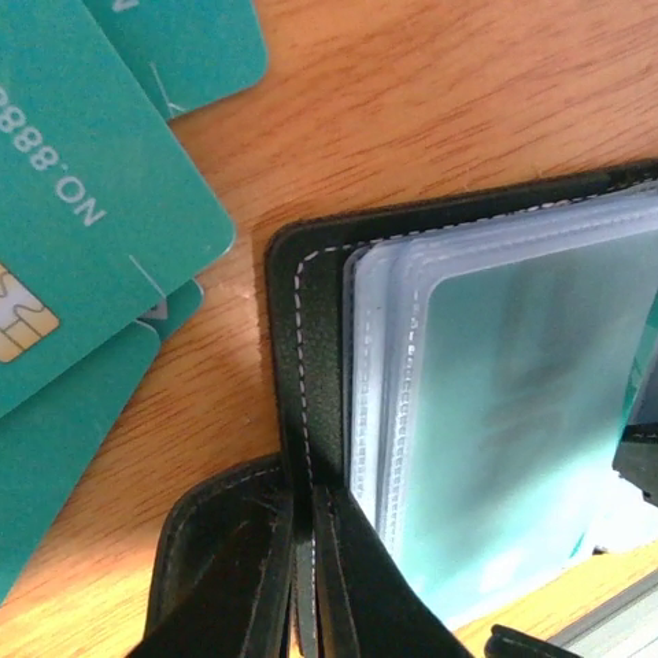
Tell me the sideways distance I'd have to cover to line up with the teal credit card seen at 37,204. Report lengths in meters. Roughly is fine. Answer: 0.03 left
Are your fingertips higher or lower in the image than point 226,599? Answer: higher
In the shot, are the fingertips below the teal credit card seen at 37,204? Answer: yes
